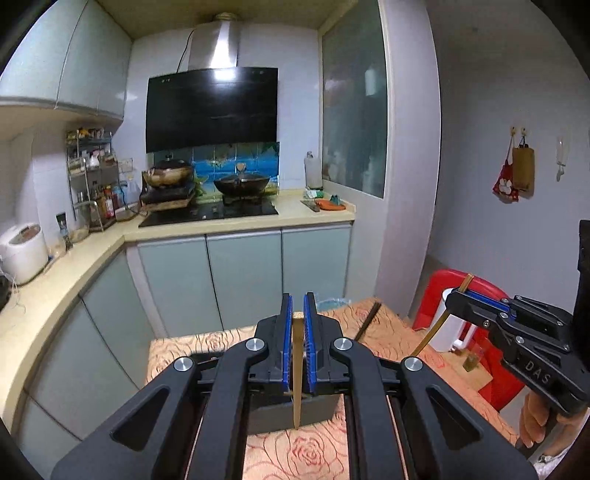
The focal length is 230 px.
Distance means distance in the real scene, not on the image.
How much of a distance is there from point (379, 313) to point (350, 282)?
680 millimetres

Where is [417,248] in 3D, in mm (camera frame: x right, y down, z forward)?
(617, 17, 1018)

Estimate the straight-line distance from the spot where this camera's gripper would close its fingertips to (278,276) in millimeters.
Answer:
1072

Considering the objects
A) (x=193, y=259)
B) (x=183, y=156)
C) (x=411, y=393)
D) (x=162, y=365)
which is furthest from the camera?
(x=183, y=156)

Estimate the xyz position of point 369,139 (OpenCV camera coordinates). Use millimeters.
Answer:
(353, -497, 945)

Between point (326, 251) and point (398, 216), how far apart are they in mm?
437

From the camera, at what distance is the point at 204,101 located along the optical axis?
110.6 cm

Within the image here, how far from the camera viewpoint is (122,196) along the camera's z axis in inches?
44.69

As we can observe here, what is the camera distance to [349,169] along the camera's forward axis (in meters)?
1.188

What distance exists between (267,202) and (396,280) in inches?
33.81

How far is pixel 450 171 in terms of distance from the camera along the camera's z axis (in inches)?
69.65

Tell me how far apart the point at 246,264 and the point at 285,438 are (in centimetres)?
89.3

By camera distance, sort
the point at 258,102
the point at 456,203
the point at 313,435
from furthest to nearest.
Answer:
the point at 456,203 → the point at 258,102 → the point at 313,435

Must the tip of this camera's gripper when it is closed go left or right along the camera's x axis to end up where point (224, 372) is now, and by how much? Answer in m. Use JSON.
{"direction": "left", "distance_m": 0.023}

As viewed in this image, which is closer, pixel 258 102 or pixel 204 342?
pixel 204 342

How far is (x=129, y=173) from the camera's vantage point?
1.209 m

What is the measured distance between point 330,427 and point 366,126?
113.6 centimetres

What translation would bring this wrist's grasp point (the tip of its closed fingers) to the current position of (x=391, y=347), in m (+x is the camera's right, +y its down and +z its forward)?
(0.232, 0.212, 0.341)

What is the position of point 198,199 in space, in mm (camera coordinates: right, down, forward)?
(-632, -297, 1392)

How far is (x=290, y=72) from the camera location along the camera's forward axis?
126.4cm

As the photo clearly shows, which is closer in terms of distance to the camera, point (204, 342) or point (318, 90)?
point (204, 342)

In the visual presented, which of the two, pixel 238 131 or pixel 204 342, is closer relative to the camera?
pixel 204 342

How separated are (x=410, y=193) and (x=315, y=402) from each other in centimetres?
90.5

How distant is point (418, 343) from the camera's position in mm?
470

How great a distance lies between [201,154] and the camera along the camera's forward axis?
1.338m

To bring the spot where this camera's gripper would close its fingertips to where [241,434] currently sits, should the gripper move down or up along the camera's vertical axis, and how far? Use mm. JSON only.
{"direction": "down", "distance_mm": 17}

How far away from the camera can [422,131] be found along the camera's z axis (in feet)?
2.593
